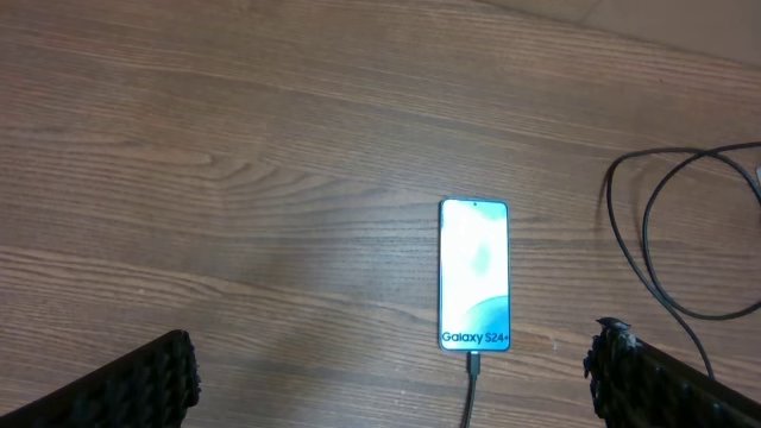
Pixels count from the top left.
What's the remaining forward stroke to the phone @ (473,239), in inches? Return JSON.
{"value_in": 11.3}
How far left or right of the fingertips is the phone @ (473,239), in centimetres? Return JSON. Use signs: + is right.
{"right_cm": 9.8}
